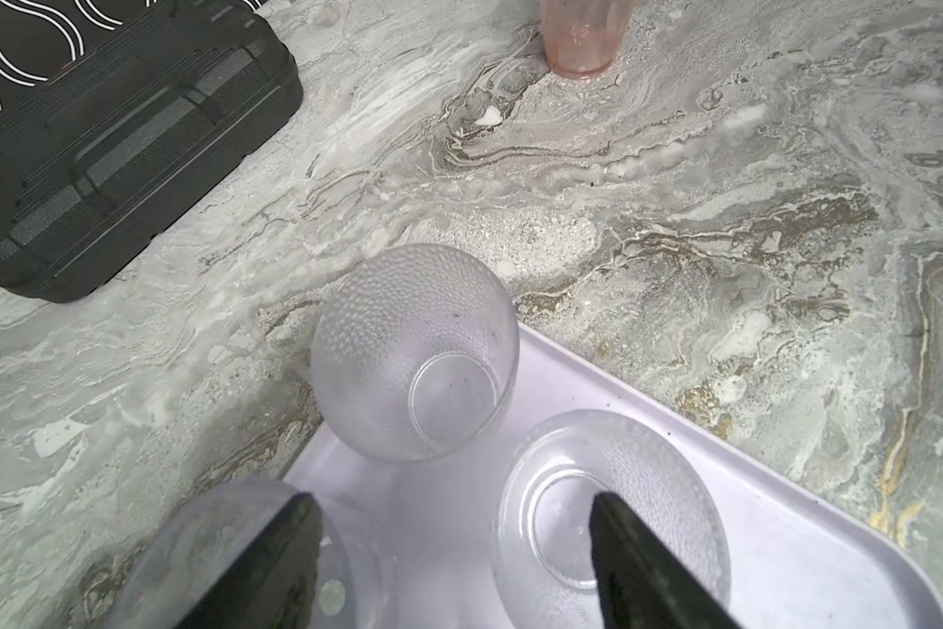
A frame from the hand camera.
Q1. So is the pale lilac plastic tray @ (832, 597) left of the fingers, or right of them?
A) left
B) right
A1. B) right

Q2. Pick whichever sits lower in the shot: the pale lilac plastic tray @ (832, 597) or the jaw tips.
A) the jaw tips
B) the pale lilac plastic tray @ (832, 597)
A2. B) the pale lilac plastic tray @ (832, 597)

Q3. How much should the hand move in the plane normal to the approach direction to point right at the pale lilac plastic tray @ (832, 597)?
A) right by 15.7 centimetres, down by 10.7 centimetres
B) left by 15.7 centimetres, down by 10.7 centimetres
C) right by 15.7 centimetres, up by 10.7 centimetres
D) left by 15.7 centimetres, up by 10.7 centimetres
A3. A) right by 15.7 centimetres, down by 10.7 centimetres

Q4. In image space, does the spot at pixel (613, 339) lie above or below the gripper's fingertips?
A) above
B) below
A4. A) above

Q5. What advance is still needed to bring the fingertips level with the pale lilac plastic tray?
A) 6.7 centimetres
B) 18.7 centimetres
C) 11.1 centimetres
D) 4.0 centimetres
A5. D) 4.0 centimetres

